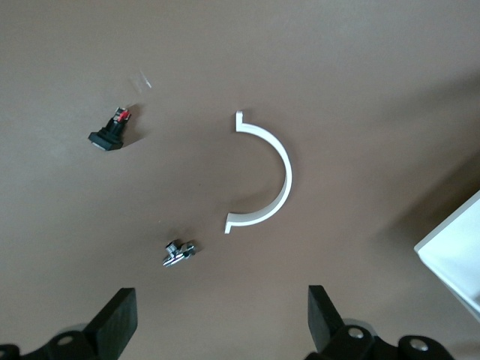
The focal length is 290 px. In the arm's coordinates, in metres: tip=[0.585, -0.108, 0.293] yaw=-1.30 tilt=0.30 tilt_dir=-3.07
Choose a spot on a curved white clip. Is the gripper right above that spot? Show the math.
Curved white clip: pixel (253, 217)
Going straight down, the gripper lands at: (246, 151)
Error right in the picture ≈ 0.011 m
Error up in the picture ≈ -0.104 m
Picture right, in the arm's axes = (cos(yaw), sin(yaw)) = (cos(-1.30), sin(-1.30)) = (0.267, -0.964)
Picture up, in the arm's axes = (-sin(yaw), cos(yaw)) = (0.964, 0.267)
Move = error right × picture right + error up × picture up = 0.011 × (0.267, -0.964) + (-0.104) × (0.964, 0.267) = (-0.097, -0.038) m
New position = tip + move = (0.585, -0.108) + (-0.097, -0.038) = (0.488, -0.146) m
Distance to move = √((-0.097)² + (-0.038)²) = 0.104 m
Lined up (within 0.02 m)? 0.104 ≥ 0.02, so no
